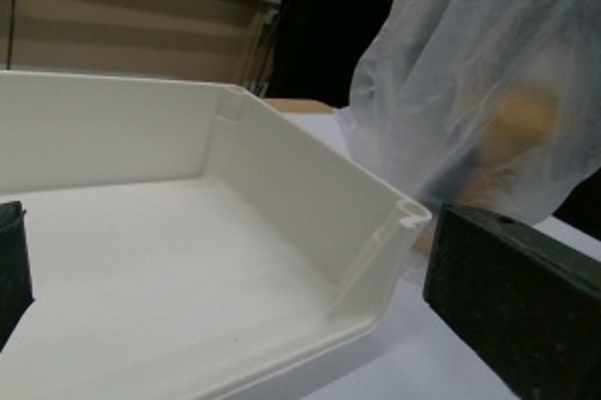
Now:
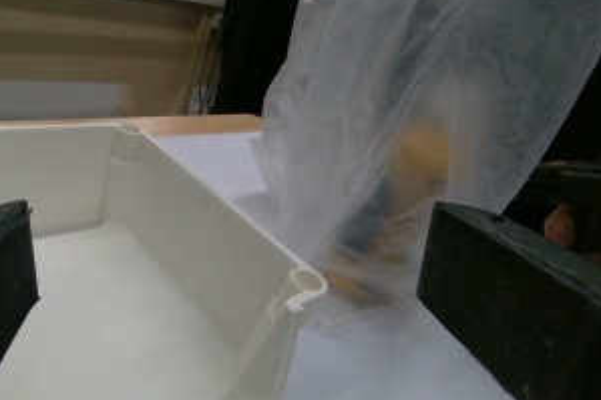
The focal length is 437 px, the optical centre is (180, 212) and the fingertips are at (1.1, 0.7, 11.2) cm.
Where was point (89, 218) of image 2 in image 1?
[189, 169]
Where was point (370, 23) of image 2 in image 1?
out of view
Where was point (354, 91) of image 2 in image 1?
[476, 45]
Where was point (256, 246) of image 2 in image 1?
[361, 184]
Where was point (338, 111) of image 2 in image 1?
[455, 65]
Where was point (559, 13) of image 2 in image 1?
out of view
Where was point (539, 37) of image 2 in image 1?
out of view
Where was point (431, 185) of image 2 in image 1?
[535, 137]
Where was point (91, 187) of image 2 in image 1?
[194, 142]
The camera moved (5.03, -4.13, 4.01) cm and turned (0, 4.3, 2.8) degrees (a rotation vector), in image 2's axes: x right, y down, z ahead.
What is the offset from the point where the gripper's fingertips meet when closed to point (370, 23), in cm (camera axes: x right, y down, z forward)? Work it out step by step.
Same point in image 1: out of view, so can't triangulate
Estimated depth ≈ 19.9 cm
Right of the camera = (x - centre x) * depth / focal length = (370 - 180) * 19.9 / 437 = 8.7 cm
Down from the camera = (y - centre y) * depth / focal length = (23 - 212) * 19.9 / 437 = -8.6 cm
From the fingertips = (right, down, depth) - fingertips = (8.7, -8.6, 19.9) - (1.1, 0.7, 11.2) = (7.6, -9.3, 8.7) cm
Is that point where the fingertips would close? no
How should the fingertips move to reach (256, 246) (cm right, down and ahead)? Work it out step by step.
Same point in image 1: (361, 184)
Lens distortion: small
Corrected for the turn = (361, 184) rotated by (0, -4.3, -2.8) degrees = (322, 177)
Parallax in y = 177 - 246 = -69 px
Pixels from centre = 177 - 212 = -35 px
Depth = (focal length * move down - pixels from centre * move ahead) / parallax = (437 * (-4.13) - (-35) * 4.01) / (-69) = (-1804.81 - (-140.35)) / (-69) = -1664.46 / (-69) = 24.1 cm
Right of the camera = (x - centre x) * depth / focal length = (256 - 180) * 24.1 / 437 = 4.2 cm
Down from the camera = (y - centre y) * depth / focal length = (246 - 212) * 24.1 / 437 = 1.9 cm
From the fingertips = (right, down, depth) - fingertips = (4.2, 1.9, 24.1) - (1.1, 0.7, 11.2) = (3.1, 1.2, 12.9) cm
Is that point where the fingertips would close? no
